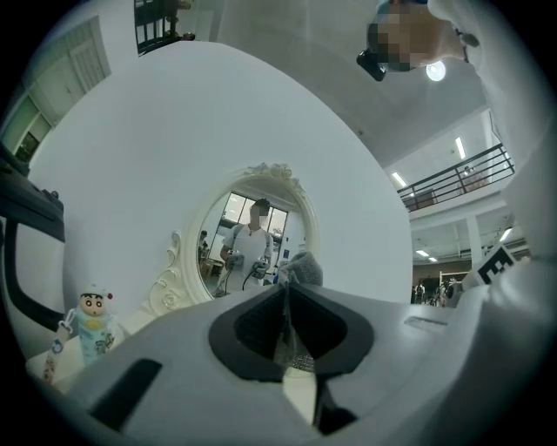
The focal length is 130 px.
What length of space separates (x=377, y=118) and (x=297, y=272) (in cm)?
508.9

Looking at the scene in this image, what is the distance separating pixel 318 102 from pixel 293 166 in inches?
42.14

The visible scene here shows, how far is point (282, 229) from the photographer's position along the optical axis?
0.598m

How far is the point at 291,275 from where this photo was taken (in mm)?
112

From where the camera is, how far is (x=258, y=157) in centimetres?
57.6

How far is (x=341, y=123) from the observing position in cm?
110.2

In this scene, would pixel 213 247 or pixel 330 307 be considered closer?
pixel 330 307

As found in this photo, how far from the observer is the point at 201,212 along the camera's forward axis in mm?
438

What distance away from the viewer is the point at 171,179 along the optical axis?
408mm

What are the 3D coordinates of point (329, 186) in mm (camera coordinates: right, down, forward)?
(275, -200, 714)

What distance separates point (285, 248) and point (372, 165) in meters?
1.232

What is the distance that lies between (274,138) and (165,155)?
1.746 feet

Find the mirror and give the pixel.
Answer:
[248,248]

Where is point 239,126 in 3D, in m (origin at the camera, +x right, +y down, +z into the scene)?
(-0.214, -0.492, 0.578)

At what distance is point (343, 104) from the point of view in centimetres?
293.0

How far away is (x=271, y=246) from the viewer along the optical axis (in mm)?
564

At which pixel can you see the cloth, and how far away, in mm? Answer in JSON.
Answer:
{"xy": [302, 267], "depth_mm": 116}

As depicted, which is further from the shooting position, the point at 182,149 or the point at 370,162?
the point at 370,162

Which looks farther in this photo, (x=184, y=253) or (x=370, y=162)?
(x=370, y=162)
